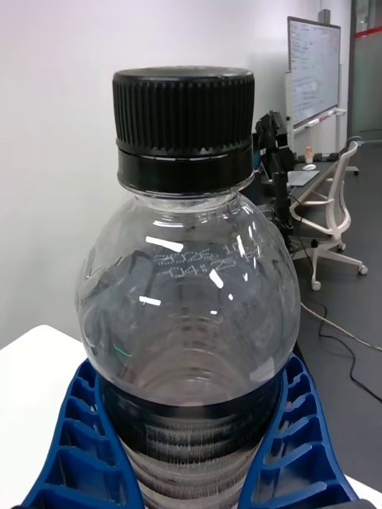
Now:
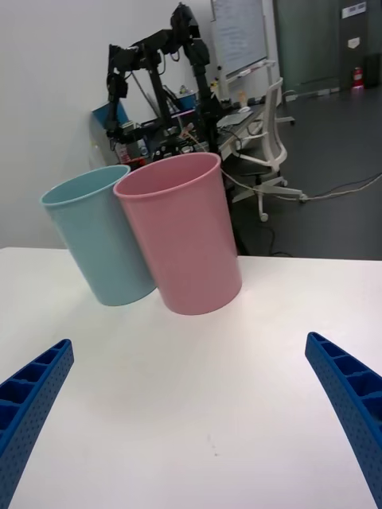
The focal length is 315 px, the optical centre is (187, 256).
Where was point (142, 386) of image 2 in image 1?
out of view
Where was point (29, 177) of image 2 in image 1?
[82, 224]
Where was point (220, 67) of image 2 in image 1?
[288, 118]
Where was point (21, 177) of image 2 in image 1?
[73, 224]
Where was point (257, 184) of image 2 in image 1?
[312, 246]
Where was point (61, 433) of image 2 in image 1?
out of view
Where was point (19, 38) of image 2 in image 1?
[96, 91]
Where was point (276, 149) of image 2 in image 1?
[339, 214]
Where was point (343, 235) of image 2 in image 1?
out of view
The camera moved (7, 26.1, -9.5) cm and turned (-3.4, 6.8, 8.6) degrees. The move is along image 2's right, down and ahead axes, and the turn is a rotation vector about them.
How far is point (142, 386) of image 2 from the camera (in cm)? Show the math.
Same point in image 1: out of view, so can't triangulate
Depth by eye ≈ 42.6 cm
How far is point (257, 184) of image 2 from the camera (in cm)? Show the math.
Same point in image 1: (312, 246)
Lens distortion: small
Without the rotation = (312, 246) rotated by (3.4, -6.8, -8.6) degrees = (267, 213)
Parallax in y = 213 − 184 = 29 px
Pixels from centre = 213 − 256 = -43 px
Depth = (focal length × move down − pixels from centre × move ahead) / parallax = (315 × 26.1 − (-43) × (-9.5)) / 29 = (8221.5 − 408.5) / 29 = 7813 / 29 = 269.4 cm
